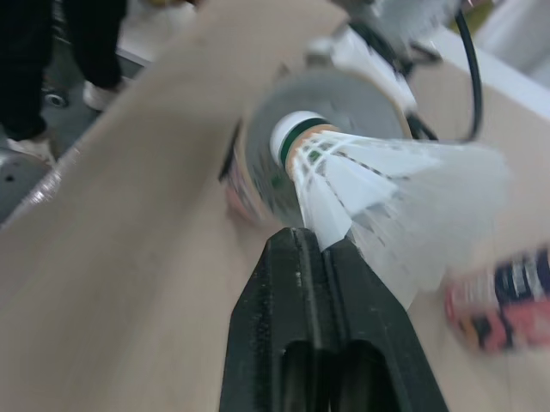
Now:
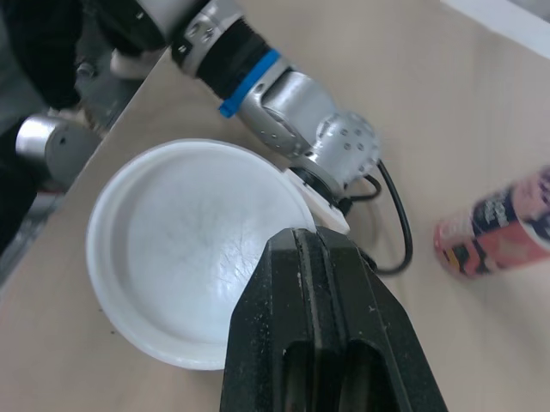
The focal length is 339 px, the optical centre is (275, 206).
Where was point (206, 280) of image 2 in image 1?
out of view
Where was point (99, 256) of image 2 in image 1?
moved
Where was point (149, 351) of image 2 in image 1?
moved
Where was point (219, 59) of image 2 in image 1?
moved
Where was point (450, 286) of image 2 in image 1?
[469, 364]
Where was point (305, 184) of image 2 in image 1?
hidden
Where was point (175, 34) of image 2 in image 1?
moved
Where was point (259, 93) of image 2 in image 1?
moved
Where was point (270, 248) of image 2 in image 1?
on the gripper
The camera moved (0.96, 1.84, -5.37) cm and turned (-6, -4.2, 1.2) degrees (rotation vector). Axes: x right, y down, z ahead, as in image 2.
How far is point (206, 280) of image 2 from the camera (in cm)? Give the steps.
Same point in image 1: out of view, so can't triangulate
Depth ≈ 10.2 cm
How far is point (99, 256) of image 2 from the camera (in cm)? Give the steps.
Same point in image 1: it moved, so can't triangulate
Depth ≈ 9.0 cm
